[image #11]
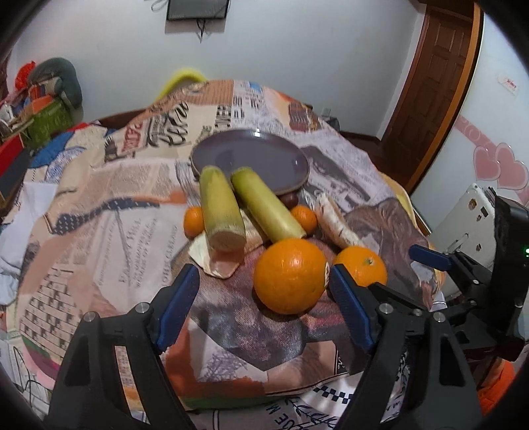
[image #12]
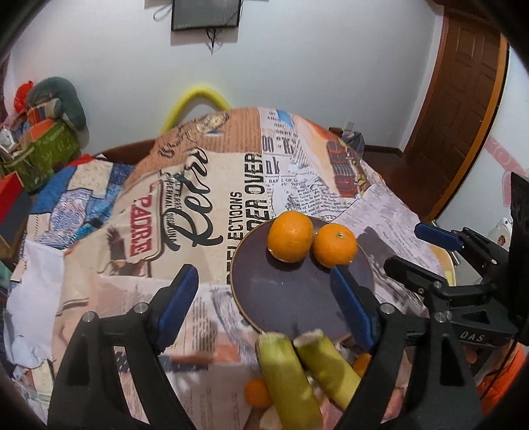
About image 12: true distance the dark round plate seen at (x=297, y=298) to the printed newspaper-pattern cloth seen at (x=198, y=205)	24 cm
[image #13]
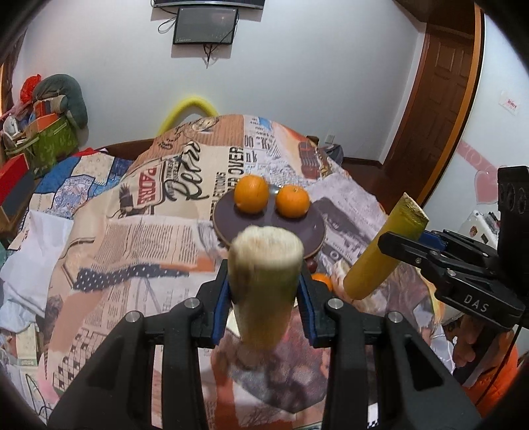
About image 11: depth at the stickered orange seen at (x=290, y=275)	14 cm
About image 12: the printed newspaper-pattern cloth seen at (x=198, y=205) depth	36 cm
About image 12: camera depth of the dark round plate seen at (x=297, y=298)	24 cm
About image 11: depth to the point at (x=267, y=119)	52 cm
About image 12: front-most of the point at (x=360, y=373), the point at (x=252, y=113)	The point at (x=360, y=373)
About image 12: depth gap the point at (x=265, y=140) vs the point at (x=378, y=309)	44 cm
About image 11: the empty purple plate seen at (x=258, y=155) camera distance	35 cm
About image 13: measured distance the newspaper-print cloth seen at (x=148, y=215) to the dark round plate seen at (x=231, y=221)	14 cm
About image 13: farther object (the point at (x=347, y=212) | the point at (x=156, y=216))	The point at (x=347, y=212)
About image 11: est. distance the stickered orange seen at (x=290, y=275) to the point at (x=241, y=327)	6 cm
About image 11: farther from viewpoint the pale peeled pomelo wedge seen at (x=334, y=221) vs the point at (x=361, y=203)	The point at (x=361, y=203)
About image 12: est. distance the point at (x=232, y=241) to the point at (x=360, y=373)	24 cm
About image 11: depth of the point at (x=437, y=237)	75 cm
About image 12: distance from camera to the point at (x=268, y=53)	101 cm
